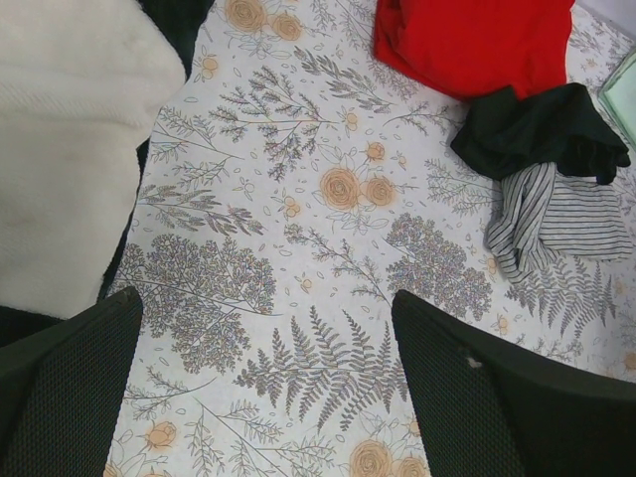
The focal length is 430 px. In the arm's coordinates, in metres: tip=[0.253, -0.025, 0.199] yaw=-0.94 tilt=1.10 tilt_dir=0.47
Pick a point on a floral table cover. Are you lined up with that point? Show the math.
Floral table cover: pixel (314, 206)
Where the gripper would land if it went straight down: (194, 314)
Error right in the image ≈ 0.102 m
Error up in the image ≈ 0.095 m
Image right, in the arm's axes = (cos(yaw), sin(yaw)) = (cos(-0.94), sin(-0.94)) = (0.590, -0.808)
Image up, in the arm's axes = (-sin(yaw), cos(yaw)) = (0.808, 0.590)
Move = error right * image right + error up * image up = 0.102 * (0.590, -0.808) + 0.095 * (0.808, 0.590) = (0.137, -0.026) m
New position = tip + move = (0.253, -0.025) + (0.137, -0.026) = (0.390, -0.051) m
Length of the move = sqrt(0.137^2 + (-0.026)^2) = 0.139 m
Lined up (within 0.02 m)? 0.139 >= 0.02, so no
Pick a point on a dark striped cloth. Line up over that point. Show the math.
Dark striped cloth: pixel (560, 219)
Where the gripper would land if it went straight down: (194, 314)
Error right in the image ≈ 0.358 m
Error up in the image ≈ 0.099 m
Image right, in the arm's axes = (cos(yaw), sin(yaw)) = (cos(-0.94), sin(-0.94)) = (0.590, -0.808)
Image up, in the arm's axes = (-sin(yaw), cos(yaw)) = (0.808, 0.590)
Move = error right * image right + error up * image up = 0.358 * (0.590, -0.808) + 0.099 * (0.808, 0.590) = (0.291, -0.231) m
New position = tip + move = (0.253, -0.025) + (0.291, -0.231) = (0.544, -0.256) m
Length of the move = sqrt(0.291^2 + (-0.231)^2) = 0.372 m
Already lined up (within 0.02 m)? 0.372 >= 0.02, so no
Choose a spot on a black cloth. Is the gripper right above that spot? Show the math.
Black cloth: pixel (549, 128)
Where the gripper would land if it went straight down: (194, 314)
Error right in the image ≈ 0.318 m
Error up in the image ≈ 0.175 m
Image right, in the arm's axes = (cos(yaw), sin(yaw)) = (cos(-0.94), sin(-0.94)) = (0.590, -0.808)
Image up, in the arm's axes = (-sin(yaw), cos(yaw)) = (0.808, 0.590)
Move = error right * image right + error up * image up = 0.318 * (0.590, -0.808) + 0.175 * (0.808, 0.590) = (0.329, -0.154) m
New position = tip + move = (0.253, -0.025) + (0.329, -0.154) = (0.582, -0.179) m
Length of the move = sqrt(0.329^2 + (-0.154)^2) = 0.363 m
Lined up (within 0.02 m)? 0.363 >= 0.02, so no
